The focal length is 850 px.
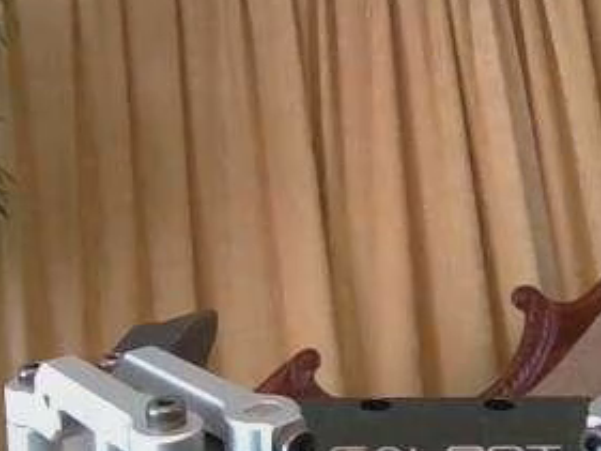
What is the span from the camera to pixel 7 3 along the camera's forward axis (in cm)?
266.4

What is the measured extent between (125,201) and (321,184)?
0.60 metres

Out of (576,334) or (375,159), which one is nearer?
(576,334)

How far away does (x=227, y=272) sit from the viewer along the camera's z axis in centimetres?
263.8

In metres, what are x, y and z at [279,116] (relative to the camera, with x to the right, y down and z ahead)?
(-0.066, -0.345, 2.645)

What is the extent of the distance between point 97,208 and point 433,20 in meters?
1.21

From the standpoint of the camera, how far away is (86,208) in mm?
2639

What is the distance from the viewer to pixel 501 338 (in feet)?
8.46

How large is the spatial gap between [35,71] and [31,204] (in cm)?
41.1

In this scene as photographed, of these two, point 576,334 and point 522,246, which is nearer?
point 576,334

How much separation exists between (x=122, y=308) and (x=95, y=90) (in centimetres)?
67.5

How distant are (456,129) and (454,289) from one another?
19.68 inches

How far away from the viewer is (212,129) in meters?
2.66

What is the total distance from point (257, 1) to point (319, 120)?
0.44m

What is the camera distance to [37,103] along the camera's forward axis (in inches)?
104.36

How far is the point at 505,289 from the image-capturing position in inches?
101.77

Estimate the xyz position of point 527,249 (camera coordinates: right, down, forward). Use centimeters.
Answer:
(69.7, 7.2, 257.0)

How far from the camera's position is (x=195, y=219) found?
2.64 metres

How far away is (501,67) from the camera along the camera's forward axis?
2.62 m

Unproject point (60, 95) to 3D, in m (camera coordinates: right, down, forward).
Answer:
(-0.738, -0.408, 2.653)
